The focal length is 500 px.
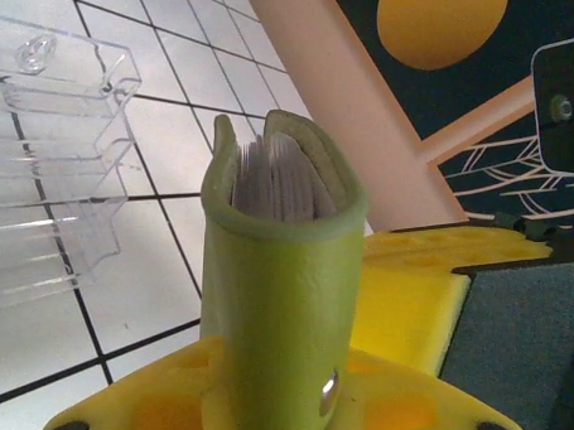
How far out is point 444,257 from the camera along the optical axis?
13.2cm

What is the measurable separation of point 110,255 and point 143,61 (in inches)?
8.81

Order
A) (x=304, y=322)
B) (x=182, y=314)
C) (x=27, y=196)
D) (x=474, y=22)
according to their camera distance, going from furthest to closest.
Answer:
(x=474, y=22) → (x=182, y=314) → (x=27, y=196) → (x=304, y=322)

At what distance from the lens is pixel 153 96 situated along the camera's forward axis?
0.44 meters

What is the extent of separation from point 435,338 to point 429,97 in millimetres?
655

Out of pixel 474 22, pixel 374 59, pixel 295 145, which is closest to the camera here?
pixel 295 145

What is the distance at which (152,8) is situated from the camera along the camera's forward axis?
0.52 meters

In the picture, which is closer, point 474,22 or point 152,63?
point 152,63

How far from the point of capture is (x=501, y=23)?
67.1cm

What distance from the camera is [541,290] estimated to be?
4.79 inches

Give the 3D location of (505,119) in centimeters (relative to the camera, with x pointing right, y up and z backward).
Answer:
(29.1, 12.9, -67.8)

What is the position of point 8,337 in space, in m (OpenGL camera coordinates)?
(-0.138, -0.061, -0.241)

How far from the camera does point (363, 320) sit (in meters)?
0.13

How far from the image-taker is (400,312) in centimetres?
12.3

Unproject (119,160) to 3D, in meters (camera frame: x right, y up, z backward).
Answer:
(-0.124, 0.040, -0.360)

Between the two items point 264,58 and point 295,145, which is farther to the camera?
point 264,58

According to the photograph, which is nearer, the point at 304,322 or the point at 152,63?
the point at 304,322

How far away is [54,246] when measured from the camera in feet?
0.94

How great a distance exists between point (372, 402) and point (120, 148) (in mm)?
342

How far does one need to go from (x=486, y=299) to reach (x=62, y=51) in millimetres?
367

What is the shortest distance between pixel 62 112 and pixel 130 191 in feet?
0.24

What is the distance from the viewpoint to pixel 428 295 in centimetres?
11.9
